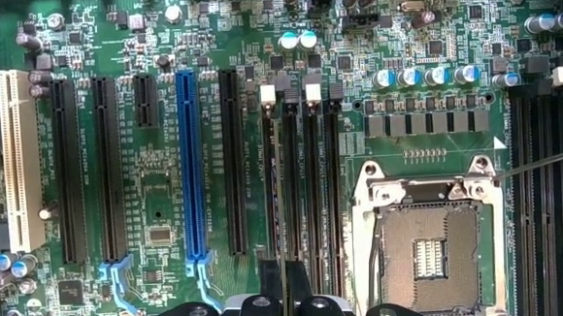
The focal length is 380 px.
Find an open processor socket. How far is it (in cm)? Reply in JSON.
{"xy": [427, 250], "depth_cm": 19.1}
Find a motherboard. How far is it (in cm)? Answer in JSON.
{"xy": [427, 100], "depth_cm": 18.9}
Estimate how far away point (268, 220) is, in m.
0.191
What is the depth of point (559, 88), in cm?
17.6
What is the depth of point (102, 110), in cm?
18.5
